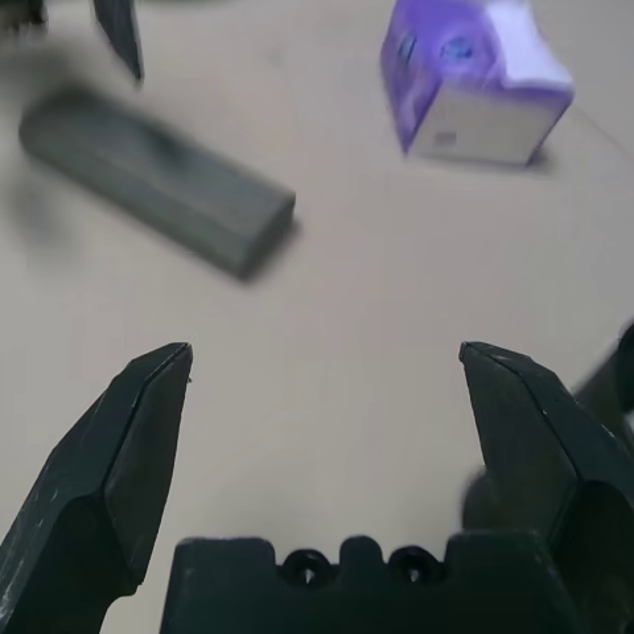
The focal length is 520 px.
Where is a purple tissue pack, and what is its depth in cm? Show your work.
Location: (478, 86)
Endpoints: (385, 82), (572, 82)
Size in pixels = 572 - 385 = 187 px
Actual size ≈ 12.4 cm
Distance from the camera = focal length · actual size / size in pixels = 520 · 12.4 / 187 = 34.5 cm
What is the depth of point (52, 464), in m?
0.08
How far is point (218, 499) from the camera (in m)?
0.21
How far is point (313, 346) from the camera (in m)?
0.26
